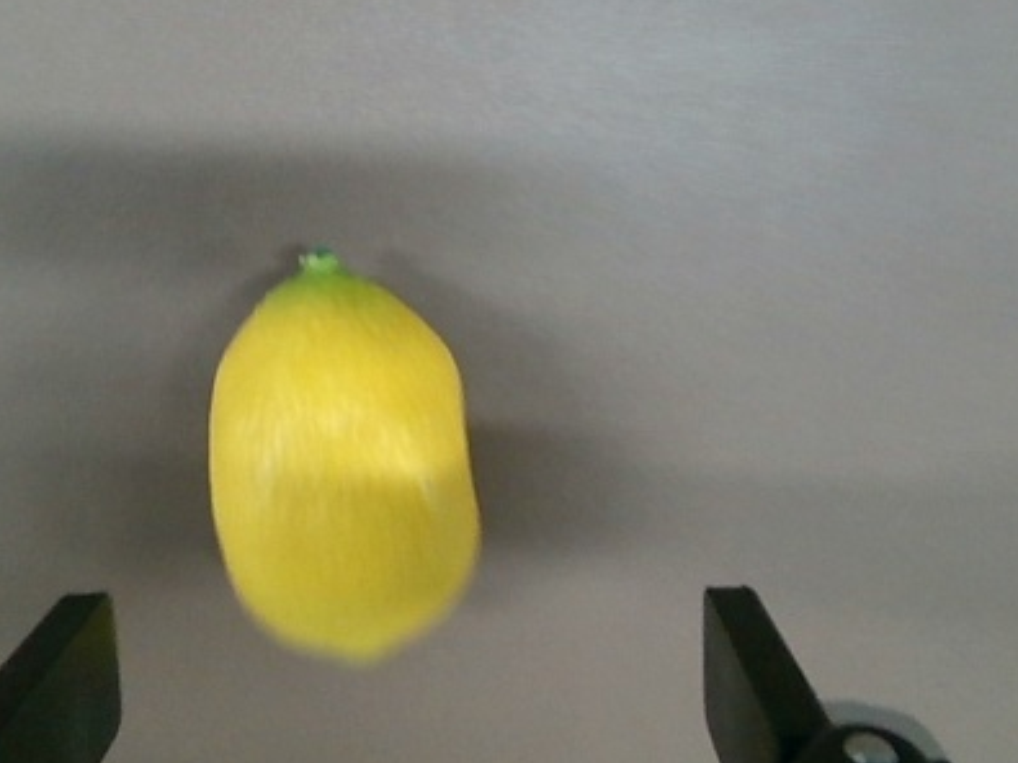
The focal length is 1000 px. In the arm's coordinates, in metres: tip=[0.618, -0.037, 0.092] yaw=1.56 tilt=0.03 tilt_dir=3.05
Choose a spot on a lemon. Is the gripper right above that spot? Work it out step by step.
Lemon: at (336, 413)
Going straight down, the gripper lands at: (426, 485)
Offset right in the picture ~ -0.020 m
Offset up in the picture ~ 0.017 m
Picture right, in the arm's axes = (cos(yaw), sin(yaw)) = (cos(1.56), sin(1.56)) = (0.011, 1.000)
Picture up, in the arm's axes = (-sin(yaw), cos(yaw)) = (-1.000, 0.011)
Move = offset right * picture right + offset up * picture up = -0.020 * (0.011, 1.000) + 0.017 * (-1.000, 0.011) = (-0.017, -0.020) m
Goal = tip + move = (0.618, -0.037) + (-0.017, -0.020) = (0.601, -0.057) m
Length of the move = sqrt((-0.017)**2 + (-0.020)**2) = 0.026 m
Lined up (within 0.02 m)? 0.026 >= 0.02, so no
